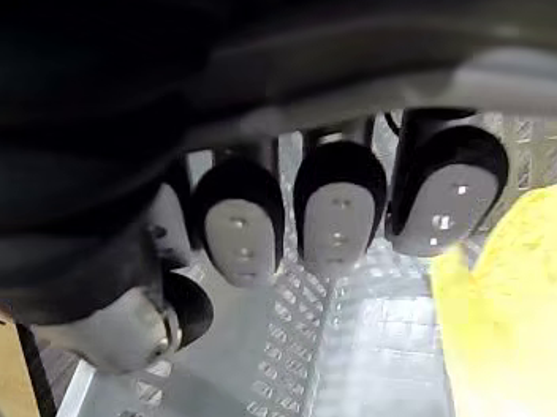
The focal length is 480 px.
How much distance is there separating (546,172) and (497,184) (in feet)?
0.71

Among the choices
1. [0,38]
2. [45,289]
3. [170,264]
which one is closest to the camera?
[0,38]

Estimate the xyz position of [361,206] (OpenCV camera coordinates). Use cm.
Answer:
(1.5, 0.0, 9.0)

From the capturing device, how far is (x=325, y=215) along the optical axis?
0.299 feet

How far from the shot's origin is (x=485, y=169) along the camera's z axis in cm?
8.4

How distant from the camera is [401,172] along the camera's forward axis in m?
0.09

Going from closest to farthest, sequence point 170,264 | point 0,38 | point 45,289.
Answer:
point 0,38
point 45,289
point 170,264

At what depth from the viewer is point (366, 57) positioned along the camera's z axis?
0.06 metres

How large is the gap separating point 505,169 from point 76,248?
0.07 m

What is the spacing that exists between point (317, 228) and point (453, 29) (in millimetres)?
43

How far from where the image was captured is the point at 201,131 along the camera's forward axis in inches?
2.69

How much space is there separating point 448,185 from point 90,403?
0.424 feet

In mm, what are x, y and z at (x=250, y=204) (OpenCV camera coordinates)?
(-5, -1, 84)

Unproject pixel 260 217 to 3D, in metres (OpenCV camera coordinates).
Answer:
(-0.003, 0.002, 0.086)

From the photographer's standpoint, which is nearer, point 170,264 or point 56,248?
point 56,248

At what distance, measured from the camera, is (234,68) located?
0.06 metres

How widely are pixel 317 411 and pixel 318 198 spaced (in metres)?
0.27

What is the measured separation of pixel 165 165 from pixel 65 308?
1.09 inches

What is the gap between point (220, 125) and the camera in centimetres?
6.9

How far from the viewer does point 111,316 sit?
0.08m

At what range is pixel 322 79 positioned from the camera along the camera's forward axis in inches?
2.57

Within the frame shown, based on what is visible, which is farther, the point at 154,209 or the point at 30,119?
the point at 154,209

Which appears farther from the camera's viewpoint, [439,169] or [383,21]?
[439,169]
